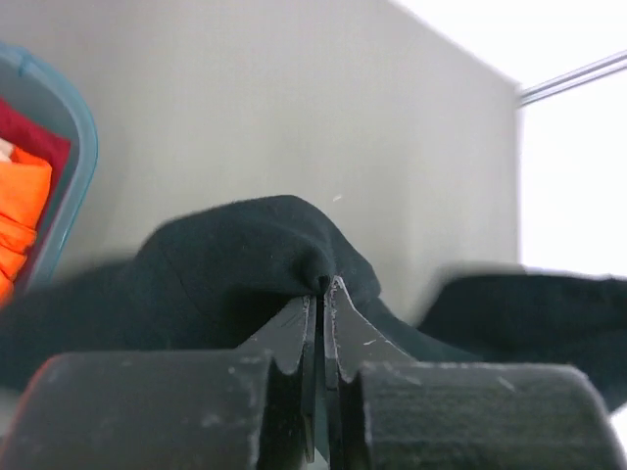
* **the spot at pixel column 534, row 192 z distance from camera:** 90 centimeters.
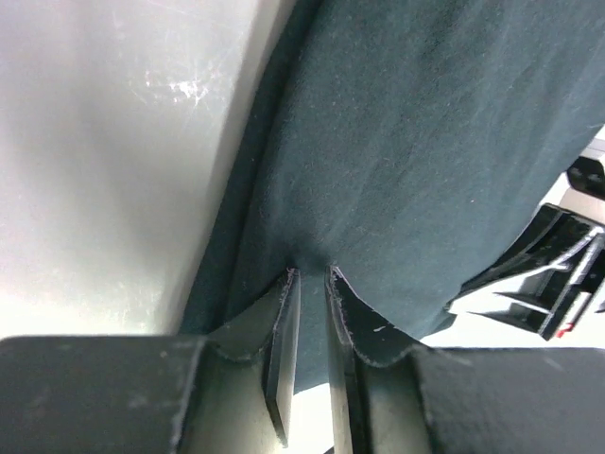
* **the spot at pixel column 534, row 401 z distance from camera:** 3 centimeters.
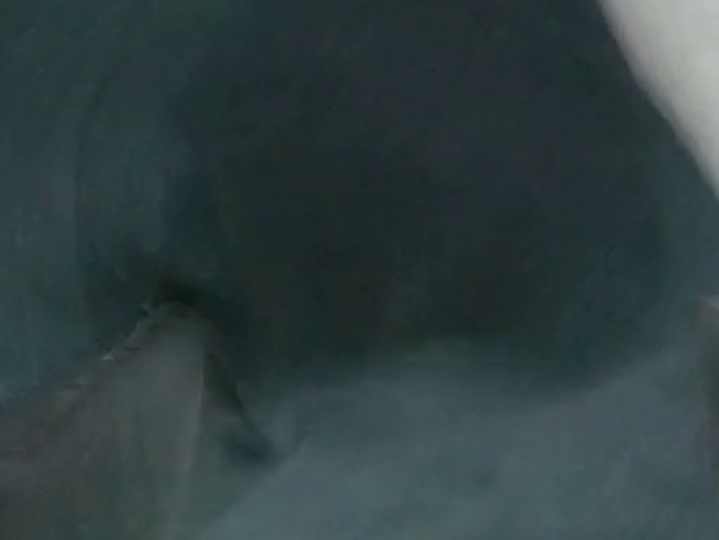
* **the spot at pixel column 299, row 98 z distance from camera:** 16 centimeters.
